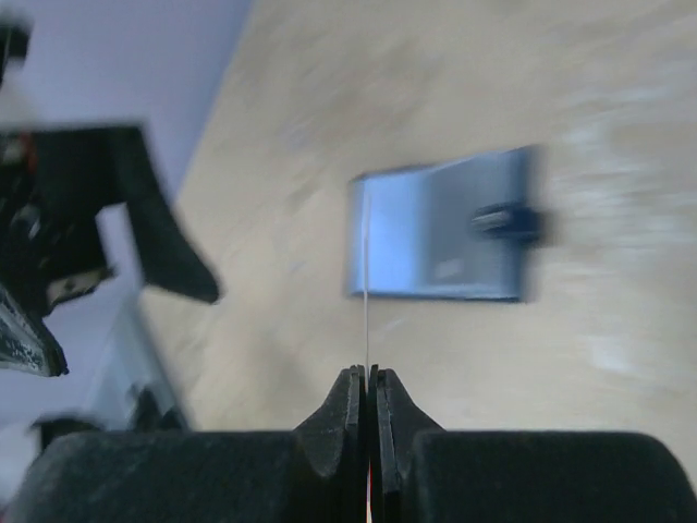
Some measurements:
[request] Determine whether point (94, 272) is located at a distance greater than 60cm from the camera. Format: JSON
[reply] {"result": false}
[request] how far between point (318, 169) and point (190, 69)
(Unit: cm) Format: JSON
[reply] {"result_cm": 33.4}
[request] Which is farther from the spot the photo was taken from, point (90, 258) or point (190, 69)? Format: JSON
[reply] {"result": "point (190, 69)"}
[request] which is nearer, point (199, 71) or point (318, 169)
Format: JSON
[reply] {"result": "point (318, 169)"}
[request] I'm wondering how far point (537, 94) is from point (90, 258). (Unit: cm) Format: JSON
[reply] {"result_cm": 30.6}
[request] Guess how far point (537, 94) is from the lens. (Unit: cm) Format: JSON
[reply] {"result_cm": 31.2}
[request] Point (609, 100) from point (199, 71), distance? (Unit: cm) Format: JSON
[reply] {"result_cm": 57.9}
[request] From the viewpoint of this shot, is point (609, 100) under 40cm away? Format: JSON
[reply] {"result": true}
